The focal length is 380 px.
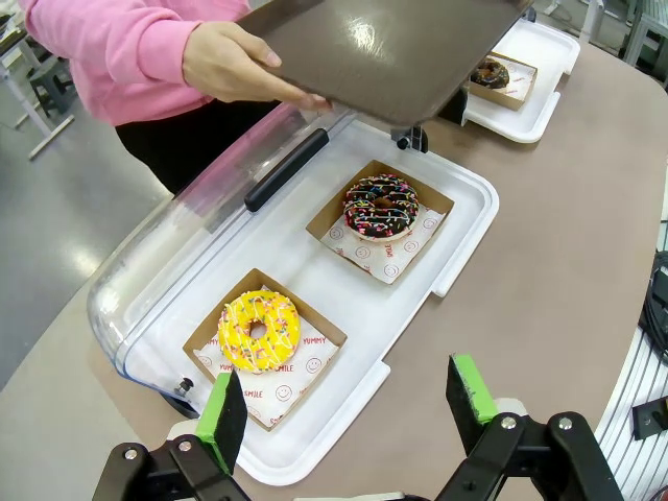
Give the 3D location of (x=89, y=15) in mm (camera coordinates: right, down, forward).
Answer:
(-321, -315, 346)

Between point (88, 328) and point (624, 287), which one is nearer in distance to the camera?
point (624, 287)

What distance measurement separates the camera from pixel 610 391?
0.347 metres

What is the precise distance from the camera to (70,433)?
1239mm

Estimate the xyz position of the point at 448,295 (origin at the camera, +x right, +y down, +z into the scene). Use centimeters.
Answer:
(13.6, 4.8, 43.3)

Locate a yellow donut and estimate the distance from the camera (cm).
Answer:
(258,329), 41.1 cm

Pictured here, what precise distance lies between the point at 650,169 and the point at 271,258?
2.165 feet

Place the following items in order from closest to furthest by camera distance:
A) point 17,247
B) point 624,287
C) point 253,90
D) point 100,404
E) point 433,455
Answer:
point 253,90, point 433,455, point 624,287, point 100,404, point 17,247

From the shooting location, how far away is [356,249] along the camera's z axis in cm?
45.2

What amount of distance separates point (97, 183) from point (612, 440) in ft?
8.370

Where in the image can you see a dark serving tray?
(386, 47)

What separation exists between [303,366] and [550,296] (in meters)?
0.311

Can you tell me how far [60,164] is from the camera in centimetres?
214.5

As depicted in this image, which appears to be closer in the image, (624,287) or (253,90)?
(253,90)

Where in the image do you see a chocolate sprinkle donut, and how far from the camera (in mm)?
[382, 205], 455 mm

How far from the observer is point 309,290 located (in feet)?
1.462

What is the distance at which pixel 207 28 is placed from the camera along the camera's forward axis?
30.6cm

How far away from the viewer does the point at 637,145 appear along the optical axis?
515mm

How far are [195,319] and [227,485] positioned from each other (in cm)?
39.6

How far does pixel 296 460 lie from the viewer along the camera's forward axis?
342 mm
